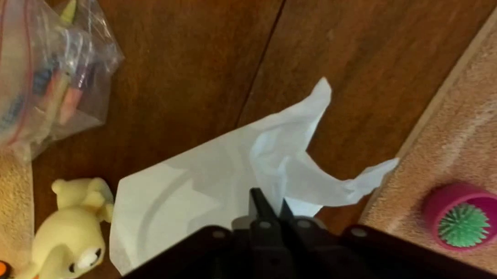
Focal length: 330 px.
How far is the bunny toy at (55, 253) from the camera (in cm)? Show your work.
Real span ~ 4.8 cm
Edge pixels: (32, 244), (91, 269)
Span in pixels = sqrt((91 - 32)**2 + (269 - 244)**2) = 64 px
Distance from the camera = focal length * real span / span in pixels = 330 * 4.8 / 64 = 24.8 cm
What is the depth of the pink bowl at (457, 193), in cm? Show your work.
Real span ~ 5.9 cm
Edge pixels: (459, 182), (459, 251)
Span in pixels = 251 - 182 = 69 px
Distance from the camera = focal length * real span / span in pixels = 330 * 5.9 / 69 = 28.2 cm
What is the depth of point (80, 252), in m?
0.247
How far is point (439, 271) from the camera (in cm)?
9.8
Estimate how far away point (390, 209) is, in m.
0.313
